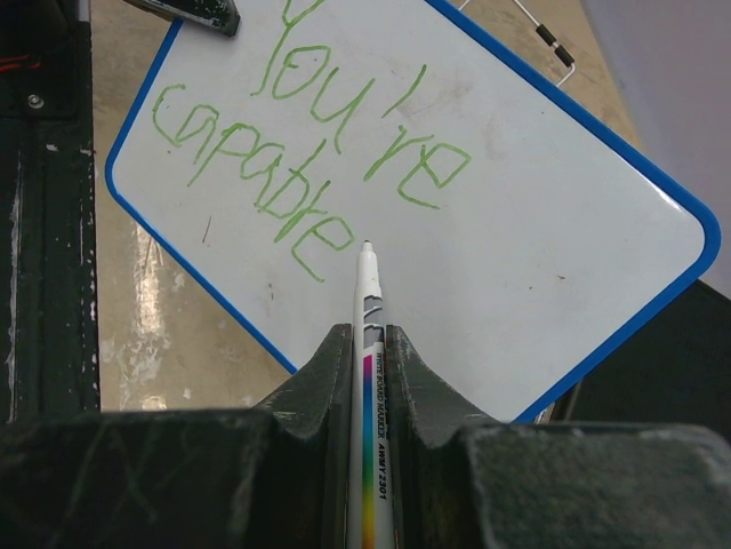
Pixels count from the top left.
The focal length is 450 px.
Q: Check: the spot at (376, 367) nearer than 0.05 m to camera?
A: No.
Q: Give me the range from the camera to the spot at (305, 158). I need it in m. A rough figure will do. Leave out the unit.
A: 0.25
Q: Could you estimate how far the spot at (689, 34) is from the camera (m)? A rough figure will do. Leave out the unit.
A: 0.59
